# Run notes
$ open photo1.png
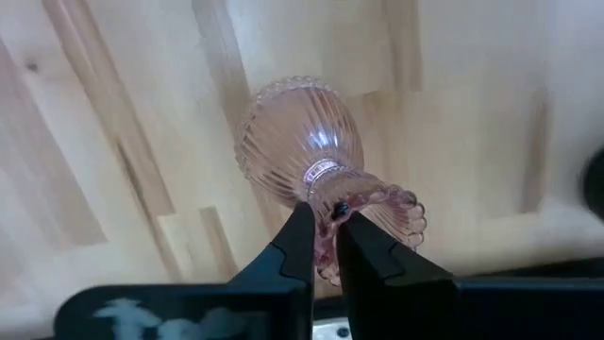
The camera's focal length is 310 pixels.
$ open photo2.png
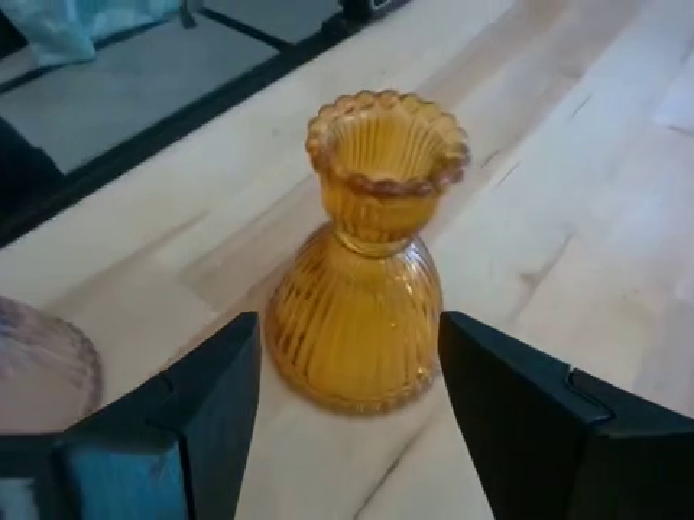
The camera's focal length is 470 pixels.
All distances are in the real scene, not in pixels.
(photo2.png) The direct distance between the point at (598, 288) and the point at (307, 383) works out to 12.8 cm.
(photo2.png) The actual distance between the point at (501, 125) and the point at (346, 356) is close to 18.4 cm.
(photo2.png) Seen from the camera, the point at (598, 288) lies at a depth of 20.1 cm.
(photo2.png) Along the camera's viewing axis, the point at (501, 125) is 26.9 cm out.
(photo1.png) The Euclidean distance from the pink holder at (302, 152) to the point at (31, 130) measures 17.8 cm.
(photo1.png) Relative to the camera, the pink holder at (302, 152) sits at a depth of 13.3 cm.
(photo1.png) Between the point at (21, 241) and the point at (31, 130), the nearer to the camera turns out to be the point at (31, 130).
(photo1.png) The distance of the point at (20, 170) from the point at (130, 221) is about 7.6 cm.
